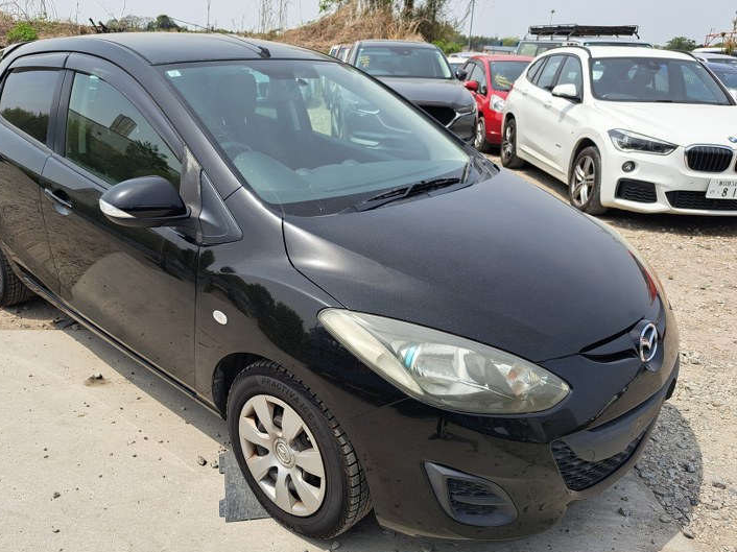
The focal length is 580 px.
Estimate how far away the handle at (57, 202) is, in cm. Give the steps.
Edge pixels: (43, 189), (72, 210)
Real size ≈ 14.7 cm
Size in the image = √((72 − 43)² + (210 − 189)²) = 36 px
Depth = focal length × real size / size in the image = 580 × 14.7 / 36 = 236.8 cm
